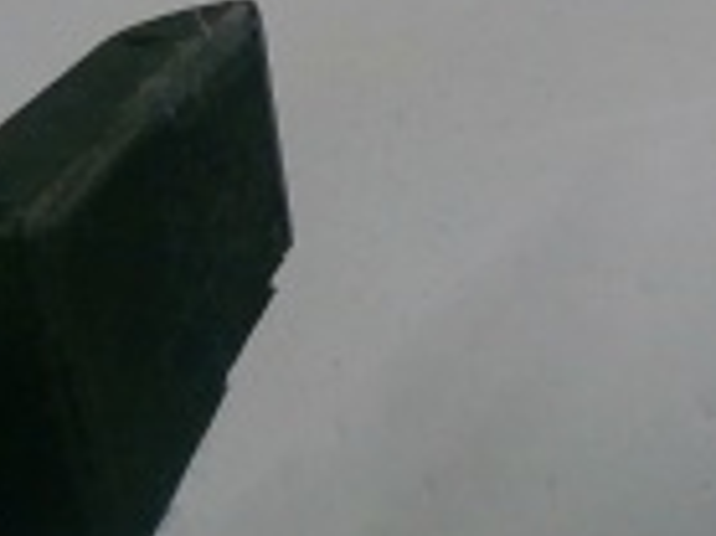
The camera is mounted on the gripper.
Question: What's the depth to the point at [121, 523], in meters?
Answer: roughly 0.083 meters

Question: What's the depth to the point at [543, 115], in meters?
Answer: roughly 0.183 meters

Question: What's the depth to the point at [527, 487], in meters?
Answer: roughly 0.148 meters

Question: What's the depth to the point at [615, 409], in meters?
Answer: roughly 0.148 meters

